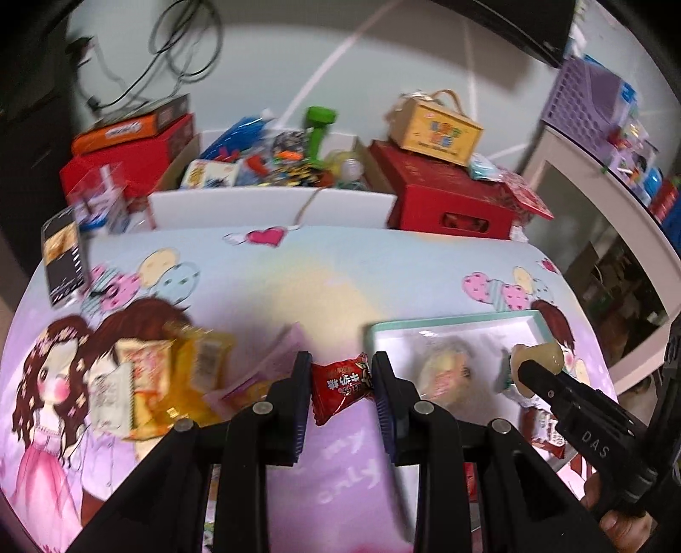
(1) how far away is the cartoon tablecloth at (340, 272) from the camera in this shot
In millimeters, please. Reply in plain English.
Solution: The camera is separated from the cartoon tablecloth at (340, 272) by 336 mm.
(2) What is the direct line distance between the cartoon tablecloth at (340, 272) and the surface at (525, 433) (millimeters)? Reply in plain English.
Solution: Going straight from the cartoon tablecloth at (340, 272) to the surface at (525, 433) covers 315 mm.
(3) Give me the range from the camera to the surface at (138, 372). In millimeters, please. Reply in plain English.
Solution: By my estimate, the surface at (138, 372) is 171 mm from the camera.
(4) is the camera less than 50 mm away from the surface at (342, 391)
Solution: No.
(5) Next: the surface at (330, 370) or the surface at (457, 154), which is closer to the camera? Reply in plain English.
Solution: Between the surface at (330, 370) and the surface at (457, 154), the one that comes first in depth is the surface at (330, 370).
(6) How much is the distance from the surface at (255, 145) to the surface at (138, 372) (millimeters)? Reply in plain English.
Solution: The real-world distance between the surface at (255, 145) and the surface at (138, 372) is approximately 534 mm.
